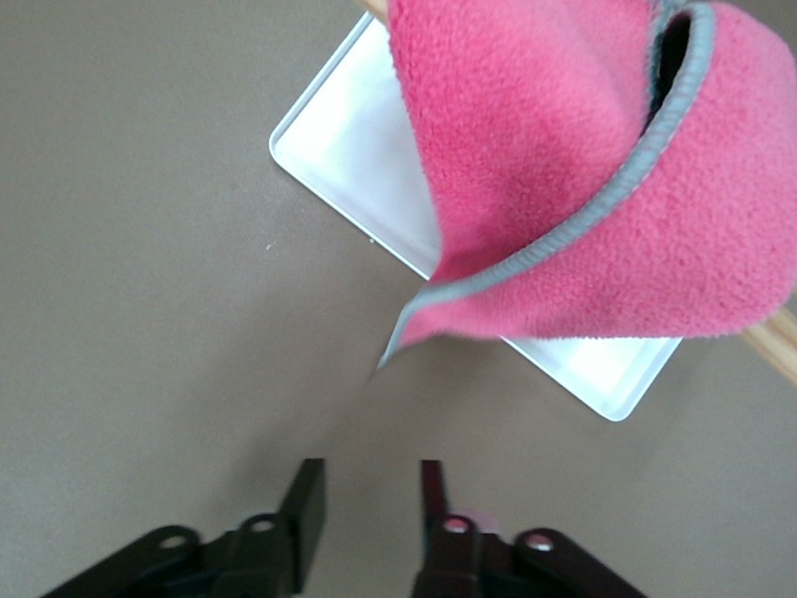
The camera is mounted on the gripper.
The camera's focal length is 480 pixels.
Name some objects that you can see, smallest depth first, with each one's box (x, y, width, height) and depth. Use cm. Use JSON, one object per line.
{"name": "pink cloth", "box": [389, 0, 408, 346], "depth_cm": 11.6}
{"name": "white plastic tray", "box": [270, 15, 410, 406], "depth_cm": 23.4}

